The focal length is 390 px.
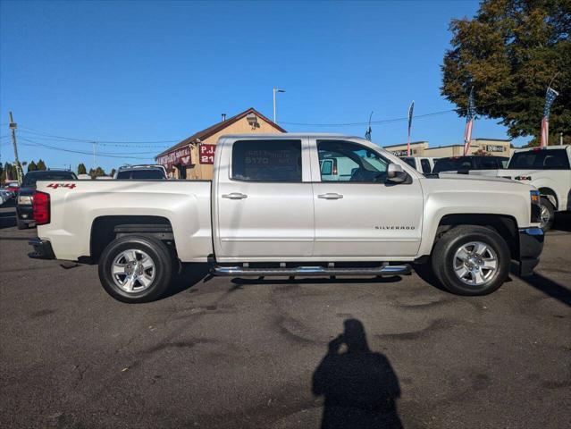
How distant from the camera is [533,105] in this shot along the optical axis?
16.3 meters

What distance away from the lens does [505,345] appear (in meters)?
3.62

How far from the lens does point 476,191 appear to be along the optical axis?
4.86 metres

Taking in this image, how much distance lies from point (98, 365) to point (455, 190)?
4265mm

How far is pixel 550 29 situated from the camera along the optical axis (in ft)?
54.2

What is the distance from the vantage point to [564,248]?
770cm

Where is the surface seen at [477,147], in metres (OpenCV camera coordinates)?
(21.08, -7.40, 43.31)

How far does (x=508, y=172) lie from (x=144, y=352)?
962 cm

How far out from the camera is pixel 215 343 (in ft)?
12.3

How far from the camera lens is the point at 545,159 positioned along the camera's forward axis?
996 centimetres

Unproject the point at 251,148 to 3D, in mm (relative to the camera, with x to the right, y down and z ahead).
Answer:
(-427, -825, 4961)

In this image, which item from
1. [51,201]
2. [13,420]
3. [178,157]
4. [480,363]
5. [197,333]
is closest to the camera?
[13,420]

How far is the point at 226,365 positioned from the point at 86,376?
1.12 metres

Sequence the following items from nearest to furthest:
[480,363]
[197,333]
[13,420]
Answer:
[13,420], [480,363], [197,333]

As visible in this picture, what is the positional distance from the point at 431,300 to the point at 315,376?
235 cm

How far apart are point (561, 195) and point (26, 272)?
11.5m

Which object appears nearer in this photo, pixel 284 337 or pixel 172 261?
pixel 284 337

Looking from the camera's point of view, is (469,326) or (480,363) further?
(469,326)

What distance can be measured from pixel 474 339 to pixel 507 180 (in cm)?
228

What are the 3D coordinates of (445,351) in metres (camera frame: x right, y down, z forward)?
(1.43, 1.22, 3.52)

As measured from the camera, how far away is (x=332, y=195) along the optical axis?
15.5ft

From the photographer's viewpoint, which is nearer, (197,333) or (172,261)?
(197,333)

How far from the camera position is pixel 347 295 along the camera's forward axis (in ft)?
16.7
